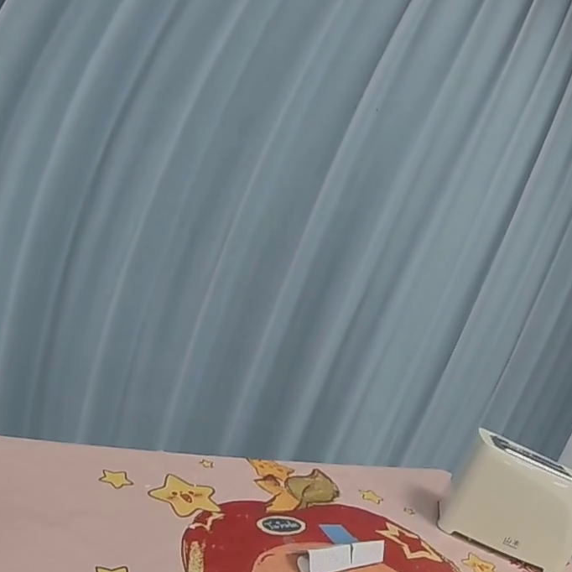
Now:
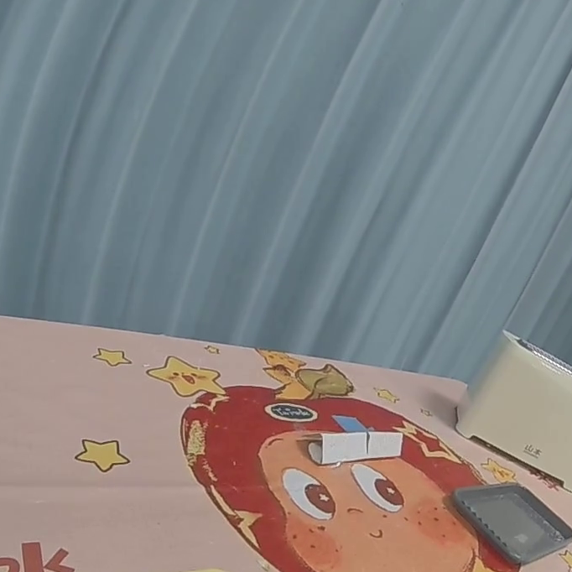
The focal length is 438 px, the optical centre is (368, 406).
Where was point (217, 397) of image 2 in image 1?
[213, 515]
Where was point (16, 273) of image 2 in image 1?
[18, 373]
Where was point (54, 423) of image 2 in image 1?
[69, 550]
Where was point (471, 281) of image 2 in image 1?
[453, 364]
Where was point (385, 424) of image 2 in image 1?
[369, 530]
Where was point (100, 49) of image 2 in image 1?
[96, 161]
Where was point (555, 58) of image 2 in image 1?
[523, 146]
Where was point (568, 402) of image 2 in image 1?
[542, 495]
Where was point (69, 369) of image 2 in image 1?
[77, 494]
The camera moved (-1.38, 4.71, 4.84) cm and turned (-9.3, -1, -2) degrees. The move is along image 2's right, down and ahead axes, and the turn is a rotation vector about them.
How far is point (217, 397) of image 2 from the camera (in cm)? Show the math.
Match in image 1: (213, 515)
Lens distortion: too large to triangulate
Estimated depth: about 42.6 cm
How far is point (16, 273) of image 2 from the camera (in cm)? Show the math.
Match in image 1: (18, 373)
Lens distortion: too large to triangulate
Estimated depth: about 71.6 cm
